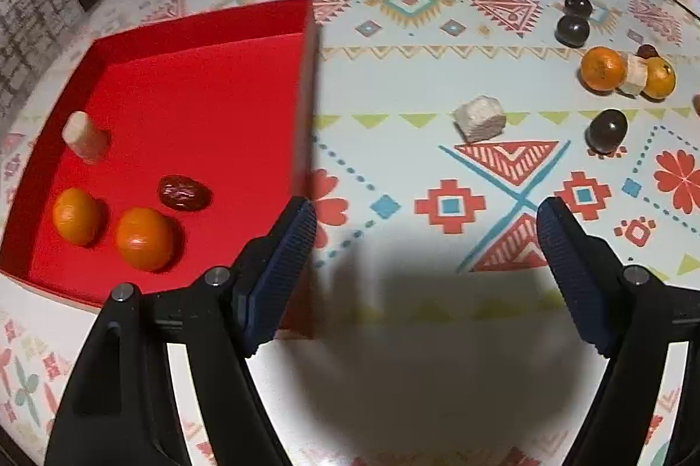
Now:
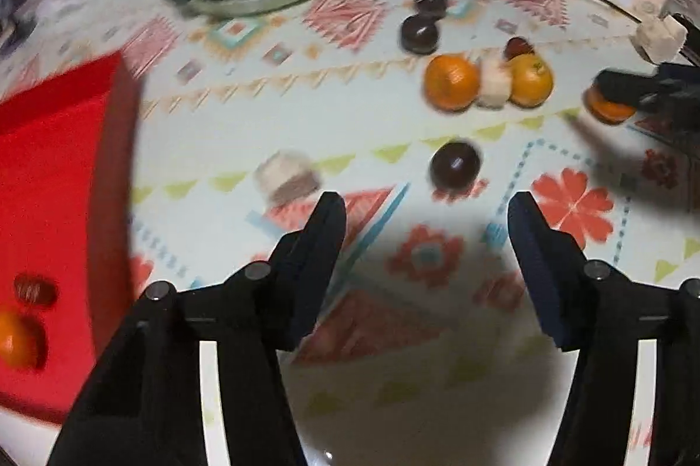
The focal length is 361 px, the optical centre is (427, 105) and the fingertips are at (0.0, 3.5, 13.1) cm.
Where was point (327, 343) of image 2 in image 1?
[503, 253]
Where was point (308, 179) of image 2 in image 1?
[500, 123]
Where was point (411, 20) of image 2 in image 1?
[565, 18]
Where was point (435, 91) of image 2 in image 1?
[592, 73]
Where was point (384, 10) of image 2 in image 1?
[538, 7]
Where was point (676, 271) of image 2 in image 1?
out of view
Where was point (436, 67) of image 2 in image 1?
[594, 55]
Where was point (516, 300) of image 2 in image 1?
[644, 237]
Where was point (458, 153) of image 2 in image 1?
[614, 119]
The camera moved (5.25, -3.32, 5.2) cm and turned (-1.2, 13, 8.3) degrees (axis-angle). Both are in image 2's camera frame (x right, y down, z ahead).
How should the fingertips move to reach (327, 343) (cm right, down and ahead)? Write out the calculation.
In image 1: (503, 253)
Lens distortion: too large to triangulate
Depth by eye: about 12.5 cm
Right of the camera: about -4.3 cm
Down from the camera: about 10.2 cm
Offset = (right, down, depth) - fingertips = (-4.3, 10.2, 12.5) - (0.0, 3.5, 13.1) = (-4.3, 6.7, -0.6) cm
Between the fingers? no
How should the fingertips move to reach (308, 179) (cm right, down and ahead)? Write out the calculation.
In image 1: (500, 123)
Lens distortion: too large to triangulate
Depth by eye: about 16.3 cm
Right of the camera: about -5.7 cm
Down from the camera: about 3.6 cm
Offset = (right, down, depth) - fingertips = (-5.7, 3.6, 16.3) - (0.0, 3.5, 13.1) = (-5.7, 0.1, 3.2) cm
Between the fingers? no
